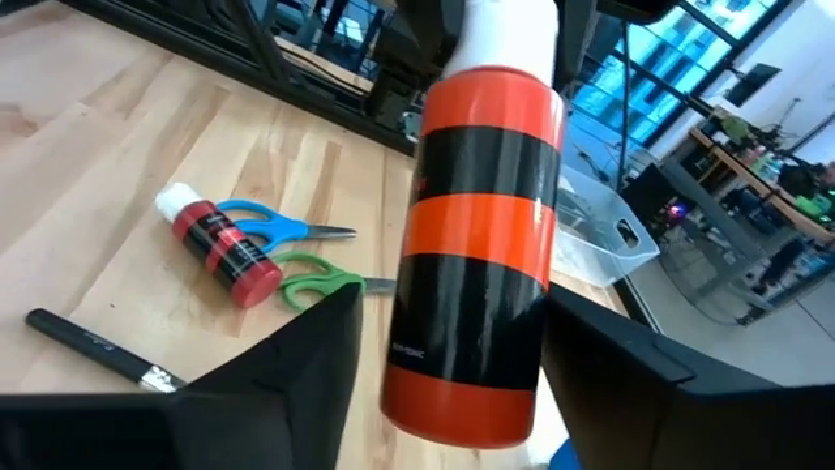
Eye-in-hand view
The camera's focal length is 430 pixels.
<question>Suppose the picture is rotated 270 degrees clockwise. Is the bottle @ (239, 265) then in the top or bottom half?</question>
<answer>bottom</answer>
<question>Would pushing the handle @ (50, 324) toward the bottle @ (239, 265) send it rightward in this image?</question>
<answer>yes</answer>
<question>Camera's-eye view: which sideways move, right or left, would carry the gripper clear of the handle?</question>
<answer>right</answer>
